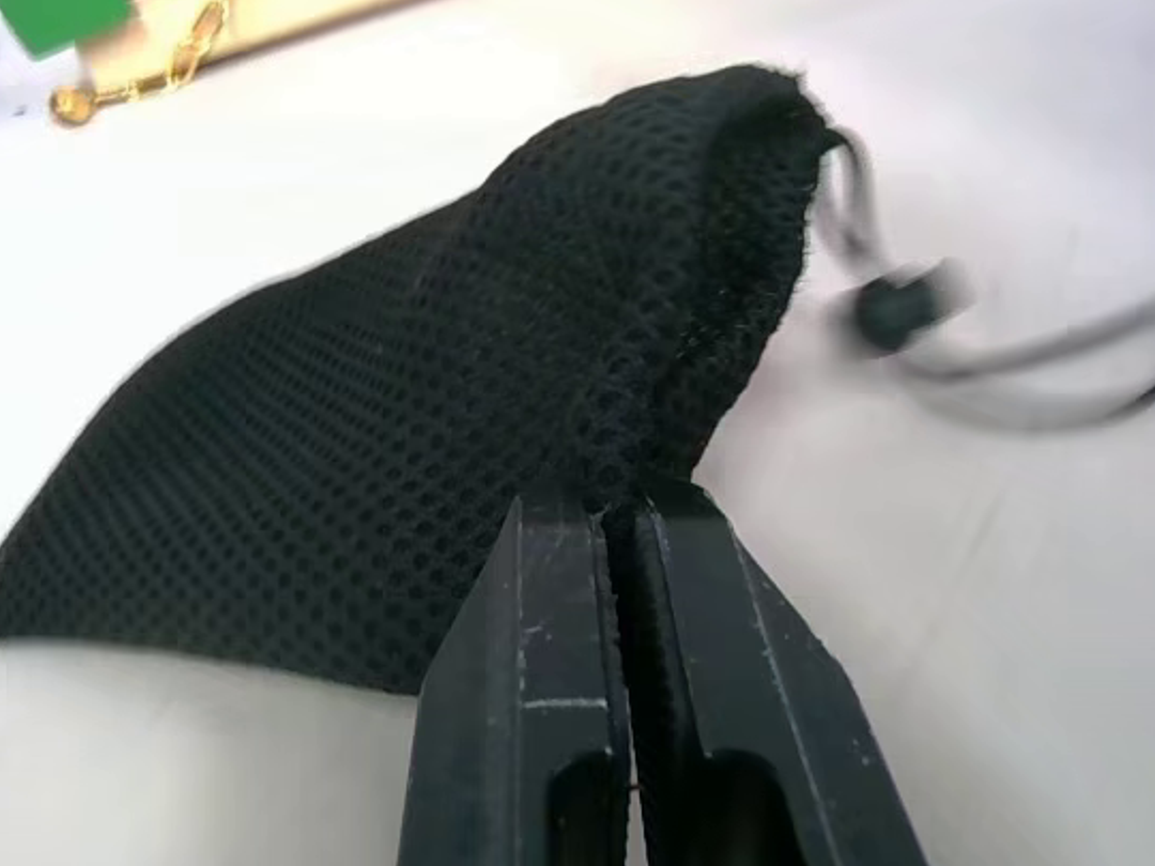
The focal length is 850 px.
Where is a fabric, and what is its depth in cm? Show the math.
Pixel: (285, 501)
Edge pixels: (130, 645), (811, 107)
Apparent span = √((811 − 130)² + (645 − 107)²) = 868 px
Real span ≈ 13.4 cm
Distance = focal length × real span / apparent span = 850 × 13.4 / 868 = 13.1 cm
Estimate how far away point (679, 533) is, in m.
0.08
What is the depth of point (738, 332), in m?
0.11
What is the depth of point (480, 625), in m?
0.07
